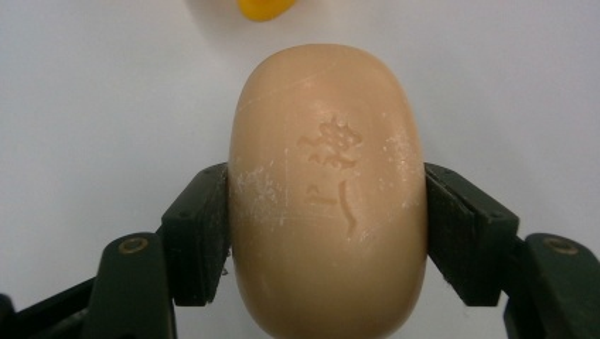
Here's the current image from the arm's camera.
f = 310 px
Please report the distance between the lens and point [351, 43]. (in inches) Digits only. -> 7.0
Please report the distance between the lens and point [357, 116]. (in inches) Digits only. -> 3.3
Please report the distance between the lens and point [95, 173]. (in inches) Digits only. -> 6.2
